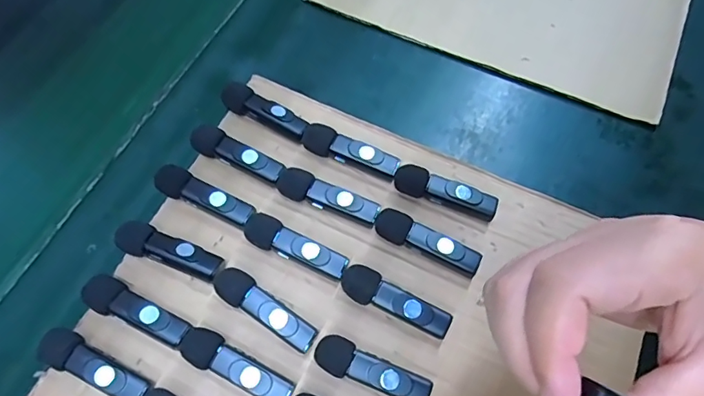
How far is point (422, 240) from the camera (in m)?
0.290
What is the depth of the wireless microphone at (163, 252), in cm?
29.2
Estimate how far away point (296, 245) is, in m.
0.286
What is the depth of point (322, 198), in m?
0.300
